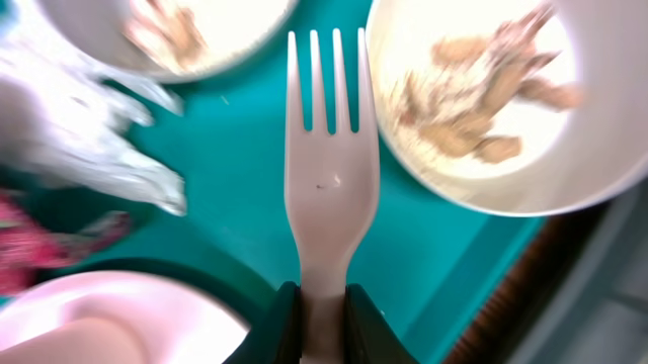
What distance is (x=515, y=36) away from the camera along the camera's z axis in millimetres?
156

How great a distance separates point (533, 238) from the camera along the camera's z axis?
17.1 centimetres

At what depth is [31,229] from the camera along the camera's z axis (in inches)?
4.57

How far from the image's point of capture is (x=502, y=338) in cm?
17.4

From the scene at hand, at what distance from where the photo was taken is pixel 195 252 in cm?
17.9

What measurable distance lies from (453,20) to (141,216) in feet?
0.619

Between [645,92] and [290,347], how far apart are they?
162 millimetres

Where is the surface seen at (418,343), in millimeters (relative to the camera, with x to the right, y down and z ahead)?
(51, 85, 171)

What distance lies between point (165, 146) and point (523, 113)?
0.184 metres

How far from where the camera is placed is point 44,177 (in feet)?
0.536

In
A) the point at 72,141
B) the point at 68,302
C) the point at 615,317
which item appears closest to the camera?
the point at 615,317

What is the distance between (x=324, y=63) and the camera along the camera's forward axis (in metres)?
0.166

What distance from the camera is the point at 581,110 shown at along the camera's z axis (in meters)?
0.152

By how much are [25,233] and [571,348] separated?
8.26 inches

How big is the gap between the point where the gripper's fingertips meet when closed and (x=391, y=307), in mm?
96

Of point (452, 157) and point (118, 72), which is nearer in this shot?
point (118, 72)

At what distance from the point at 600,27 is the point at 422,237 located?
4.83 inches

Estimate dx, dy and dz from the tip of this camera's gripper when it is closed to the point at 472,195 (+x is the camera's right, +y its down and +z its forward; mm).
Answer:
(65, -28, 45)

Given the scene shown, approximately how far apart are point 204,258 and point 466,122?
0.499 ft

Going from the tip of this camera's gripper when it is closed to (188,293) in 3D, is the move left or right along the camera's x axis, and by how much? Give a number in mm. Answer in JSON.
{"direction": "left", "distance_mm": 66}

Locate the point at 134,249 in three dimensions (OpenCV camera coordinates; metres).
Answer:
(-0.103, 0.038, 0.181)

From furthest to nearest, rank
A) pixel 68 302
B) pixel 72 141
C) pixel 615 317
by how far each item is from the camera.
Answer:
pixel 68 302, pixel 72 141, pixel 615 317

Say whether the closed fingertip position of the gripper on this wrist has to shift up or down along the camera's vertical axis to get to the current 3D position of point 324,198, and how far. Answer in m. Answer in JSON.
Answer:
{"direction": "up", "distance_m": 0.029}

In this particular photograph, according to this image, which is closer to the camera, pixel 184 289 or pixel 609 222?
pixel 609 222

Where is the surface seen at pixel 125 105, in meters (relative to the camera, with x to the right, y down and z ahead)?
(-0.094, -0.036, 0.156)

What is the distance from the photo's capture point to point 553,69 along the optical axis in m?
0.157

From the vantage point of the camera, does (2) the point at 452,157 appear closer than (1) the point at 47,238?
No
